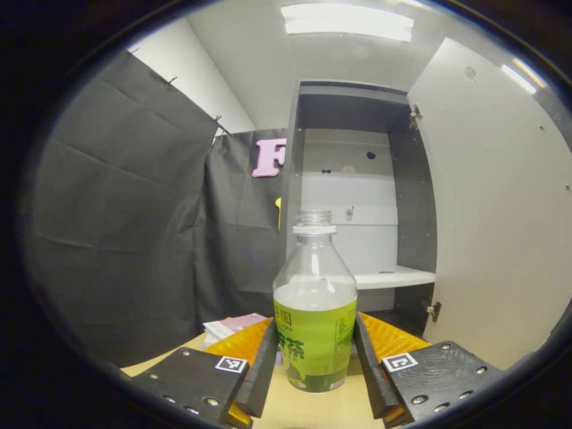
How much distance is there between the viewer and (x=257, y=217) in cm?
112.4

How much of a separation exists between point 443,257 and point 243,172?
123.4 cm

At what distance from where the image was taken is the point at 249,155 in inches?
51.95

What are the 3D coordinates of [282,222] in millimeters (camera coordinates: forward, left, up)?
(402, 7, -19)

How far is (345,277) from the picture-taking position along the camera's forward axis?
120 millimetres

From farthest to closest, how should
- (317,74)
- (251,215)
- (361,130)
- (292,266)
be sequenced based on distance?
1. (317,74)
2. (251,215)
3. (361,130)
4. (292,266)

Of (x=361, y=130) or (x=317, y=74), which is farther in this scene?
(x=317, y=74)

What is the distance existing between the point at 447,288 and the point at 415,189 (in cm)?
35.9

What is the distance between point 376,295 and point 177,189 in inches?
48.17

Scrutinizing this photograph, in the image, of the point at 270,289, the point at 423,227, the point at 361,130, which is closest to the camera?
the point at 423,227

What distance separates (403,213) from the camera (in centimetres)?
58.4

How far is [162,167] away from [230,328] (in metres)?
0.998

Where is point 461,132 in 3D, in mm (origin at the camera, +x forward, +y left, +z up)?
(231, -357, 202)

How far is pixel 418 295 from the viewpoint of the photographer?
15.81 inches

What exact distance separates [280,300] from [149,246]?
99.2 cm

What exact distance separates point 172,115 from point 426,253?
153.7 centimetres

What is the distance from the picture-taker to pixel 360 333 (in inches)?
3.96

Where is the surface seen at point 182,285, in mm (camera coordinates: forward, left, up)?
(922, 622, -460)

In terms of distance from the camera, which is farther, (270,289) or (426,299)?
(270,289)

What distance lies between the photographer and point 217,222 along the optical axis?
3.719 ft

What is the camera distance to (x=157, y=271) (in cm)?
79.6

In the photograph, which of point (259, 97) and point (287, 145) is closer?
point (287, 145)

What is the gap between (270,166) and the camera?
4.185 ft
